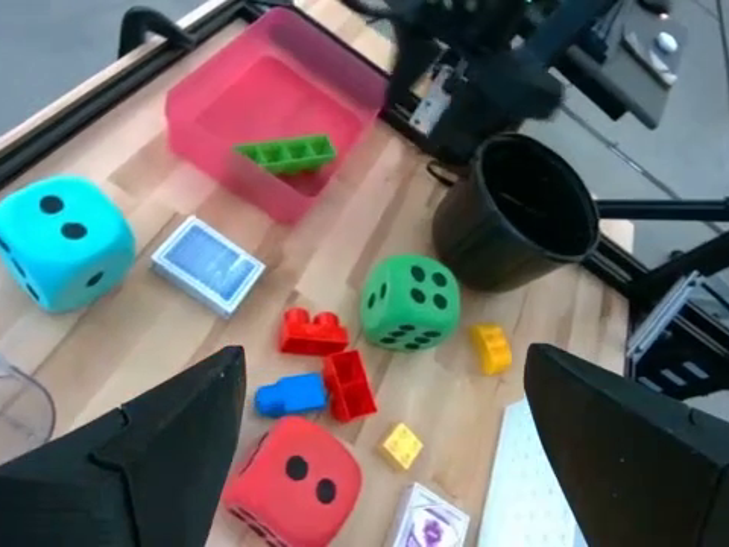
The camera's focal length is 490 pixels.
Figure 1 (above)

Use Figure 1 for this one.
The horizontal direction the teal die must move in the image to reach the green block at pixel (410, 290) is right.
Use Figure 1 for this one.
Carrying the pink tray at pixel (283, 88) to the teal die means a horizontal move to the left in the frame.
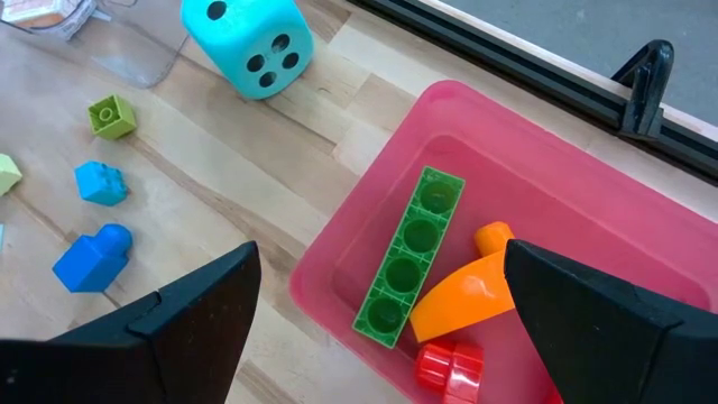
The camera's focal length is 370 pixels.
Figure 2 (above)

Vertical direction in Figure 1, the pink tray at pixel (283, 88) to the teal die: down.
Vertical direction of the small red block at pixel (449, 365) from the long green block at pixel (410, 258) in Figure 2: down
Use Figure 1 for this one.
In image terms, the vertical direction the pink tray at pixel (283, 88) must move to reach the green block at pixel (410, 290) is down.
